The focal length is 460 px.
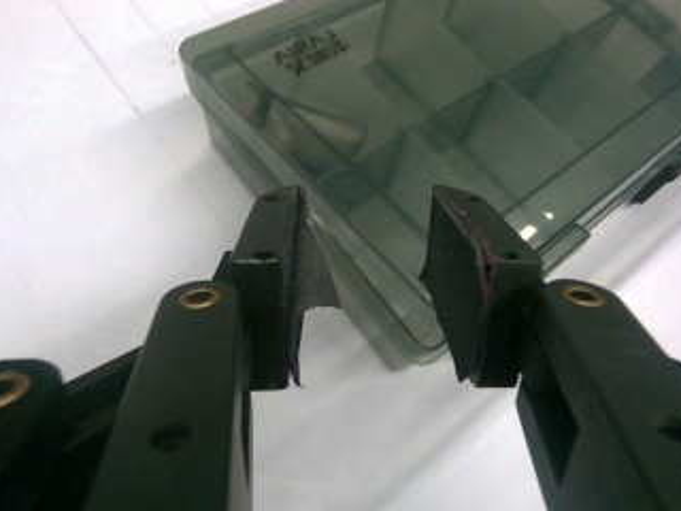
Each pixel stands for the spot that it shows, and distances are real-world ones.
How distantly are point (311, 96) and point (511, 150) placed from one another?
0.246 feet

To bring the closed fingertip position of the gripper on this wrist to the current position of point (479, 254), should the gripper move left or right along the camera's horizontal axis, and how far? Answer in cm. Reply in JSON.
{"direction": "right", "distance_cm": 2.0}

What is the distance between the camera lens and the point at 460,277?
9.4 centimetres

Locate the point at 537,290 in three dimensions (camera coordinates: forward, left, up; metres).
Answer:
(0.081, -0.035, -0.006)

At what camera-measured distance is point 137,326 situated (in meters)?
0.164

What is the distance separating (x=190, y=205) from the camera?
7.34 inches

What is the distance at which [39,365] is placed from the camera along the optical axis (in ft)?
0.201

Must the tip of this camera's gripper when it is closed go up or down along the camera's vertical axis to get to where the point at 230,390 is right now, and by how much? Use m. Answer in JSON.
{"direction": "down", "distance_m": 0.021}

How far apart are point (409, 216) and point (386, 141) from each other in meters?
0.031

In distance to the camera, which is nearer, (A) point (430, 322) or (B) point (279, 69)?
(A) point (430, 322)

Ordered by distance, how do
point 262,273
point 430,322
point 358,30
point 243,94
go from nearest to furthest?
point 262,273
point 430,322
point 243,94
point 358,30

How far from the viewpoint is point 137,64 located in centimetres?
21.2

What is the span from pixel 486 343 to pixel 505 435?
3.91 inches

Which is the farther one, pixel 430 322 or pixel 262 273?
pixel 430 322

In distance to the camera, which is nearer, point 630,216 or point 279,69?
point 279,69

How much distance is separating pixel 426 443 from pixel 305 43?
15.2 cm

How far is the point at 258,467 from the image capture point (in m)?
0.151

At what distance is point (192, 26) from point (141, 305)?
0.143 meters

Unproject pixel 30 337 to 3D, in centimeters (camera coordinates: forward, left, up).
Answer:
(15.8, 10.6, -2.8)

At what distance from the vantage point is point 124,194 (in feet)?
0.605

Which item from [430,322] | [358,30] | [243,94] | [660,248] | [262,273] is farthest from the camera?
[660,248]

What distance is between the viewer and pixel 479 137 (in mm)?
169

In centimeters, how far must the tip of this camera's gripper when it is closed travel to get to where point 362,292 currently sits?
3.5

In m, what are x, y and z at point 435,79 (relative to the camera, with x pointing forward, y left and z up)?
(0.179, -0.037, 0.068)

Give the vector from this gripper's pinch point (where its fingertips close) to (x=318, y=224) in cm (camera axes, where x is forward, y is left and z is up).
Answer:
(3.7, 1.2, 0.5)

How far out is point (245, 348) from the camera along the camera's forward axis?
7.4 centimetres

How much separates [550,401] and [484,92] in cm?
13.8
